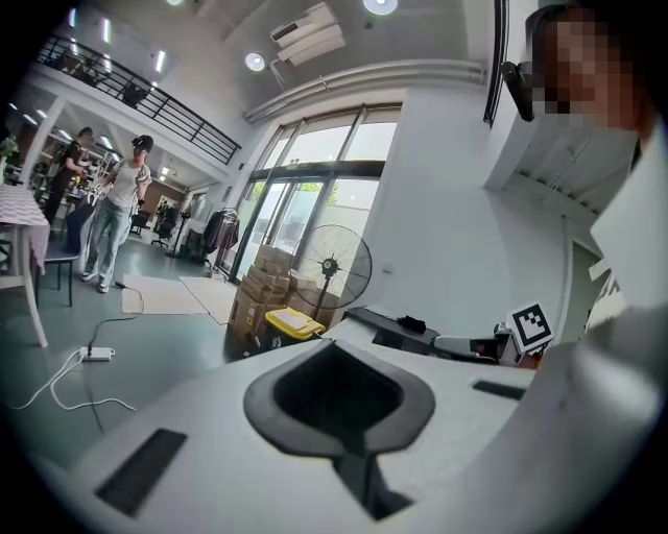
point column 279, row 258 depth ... 155.5 cm
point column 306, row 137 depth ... 324.6 cm
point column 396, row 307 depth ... 141.9 cm
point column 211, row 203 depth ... 370.2 cm
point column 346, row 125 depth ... 275.1 cm
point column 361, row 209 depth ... 218.5 cm
